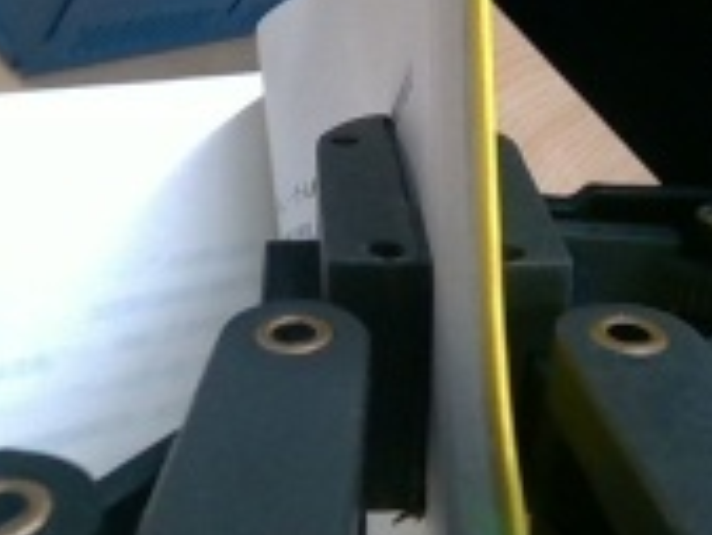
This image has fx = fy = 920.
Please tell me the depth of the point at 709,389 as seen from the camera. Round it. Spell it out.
Seven centimetres.
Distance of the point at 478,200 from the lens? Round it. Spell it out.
Eight centimetres.
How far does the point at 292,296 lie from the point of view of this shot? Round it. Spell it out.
Nine centimetres.
